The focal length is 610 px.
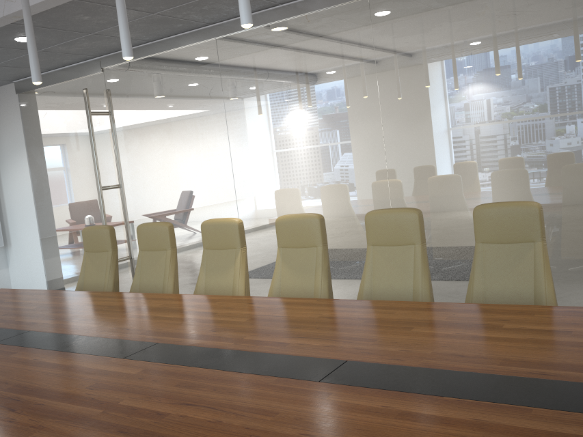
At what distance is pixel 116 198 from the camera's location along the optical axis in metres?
8.44

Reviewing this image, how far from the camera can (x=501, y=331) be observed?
2937 millimetres

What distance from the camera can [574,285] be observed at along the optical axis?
17.6 feet

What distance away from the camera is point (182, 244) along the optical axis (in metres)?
7.88

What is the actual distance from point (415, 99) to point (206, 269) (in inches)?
102

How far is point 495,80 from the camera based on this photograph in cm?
545

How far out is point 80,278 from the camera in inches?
242

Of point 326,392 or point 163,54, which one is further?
point 163,54

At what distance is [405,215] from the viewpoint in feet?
13.8

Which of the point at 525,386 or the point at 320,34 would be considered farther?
the point at 320,34

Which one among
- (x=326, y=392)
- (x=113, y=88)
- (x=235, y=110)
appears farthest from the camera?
(x=113, y=88)

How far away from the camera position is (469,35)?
5.51m

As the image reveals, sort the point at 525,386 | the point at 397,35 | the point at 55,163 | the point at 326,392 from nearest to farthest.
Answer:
the point at 525,386 < the point at 326,392 < the point at 397,35 < the point at 55,163

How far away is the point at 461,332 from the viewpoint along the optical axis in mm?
2991

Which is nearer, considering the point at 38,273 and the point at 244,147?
the point at 244,147

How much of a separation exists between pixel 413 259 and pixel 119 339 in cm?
200

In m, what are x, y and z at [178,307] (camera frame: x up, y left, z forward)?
(-0.63, 0.80, 4.31)

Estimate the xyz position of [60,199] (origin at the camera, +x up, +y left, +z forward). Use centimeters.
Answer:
(28, 345, 912)

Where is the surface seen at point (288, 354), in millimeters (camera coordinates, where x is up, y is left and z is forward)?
(-667, 16, 2988)

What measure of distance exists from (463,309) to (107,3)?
439 cm

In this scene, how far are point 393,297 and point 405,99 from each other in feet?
8.05

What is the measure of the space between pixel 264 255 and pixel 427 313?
3.95 meters

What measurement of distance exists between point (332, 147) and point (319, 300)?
2786 millimetres
